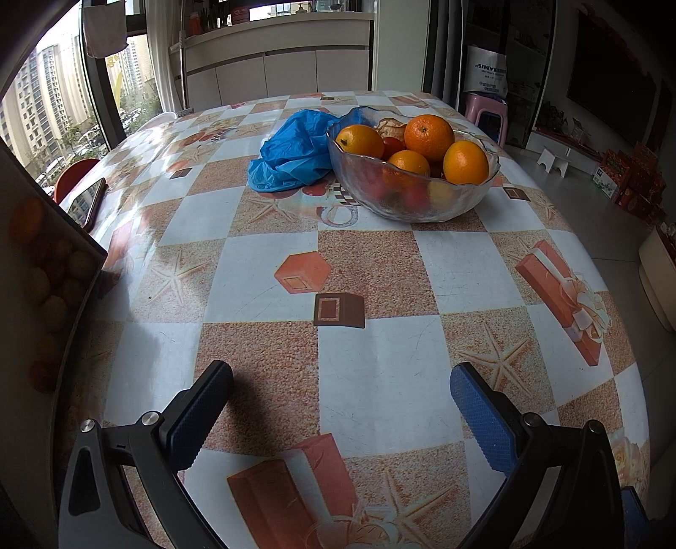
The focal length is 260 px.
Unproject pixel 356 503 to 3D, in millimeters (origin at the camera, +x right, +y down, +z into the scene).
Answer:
(6, 87, 79)

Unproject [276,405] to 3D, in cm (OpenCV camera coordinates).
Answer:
(-2.8, 5.1, 10.4)

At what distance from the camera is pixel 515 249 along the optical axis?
160 millimetres

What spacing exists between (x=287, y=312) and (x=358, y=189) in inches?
3.41

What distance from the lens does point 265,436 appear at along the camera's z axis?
9.6 centimetres

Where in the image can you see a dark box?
(46, 262)

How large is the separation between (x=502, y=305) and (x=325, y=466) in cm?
12.7

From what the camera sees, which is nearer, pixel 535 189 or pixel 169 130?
pixel 535 189

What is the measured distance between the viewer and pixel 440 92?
1.043 metres

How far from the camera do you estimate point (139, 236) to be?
17.2 cm

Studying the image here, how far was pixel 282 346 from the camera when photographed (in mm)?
121

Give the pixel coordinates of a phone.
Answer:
[86,202]

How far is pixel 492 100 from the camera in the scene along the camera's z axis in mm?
1017

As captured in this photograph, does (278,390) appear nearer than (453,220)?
Yes

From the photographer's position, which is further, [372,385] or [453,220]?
[453,220]

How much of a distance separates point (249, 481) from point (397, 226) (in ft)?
0.563

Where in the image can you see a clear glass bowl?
(405, 202)

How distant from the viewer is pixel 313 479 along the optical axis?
0.281 feet

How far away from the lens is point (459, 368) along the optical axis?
0.323 feet

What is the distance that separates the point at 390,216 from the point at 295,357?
4.19 inches

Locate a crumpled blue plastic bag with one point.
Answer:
(291, 152)
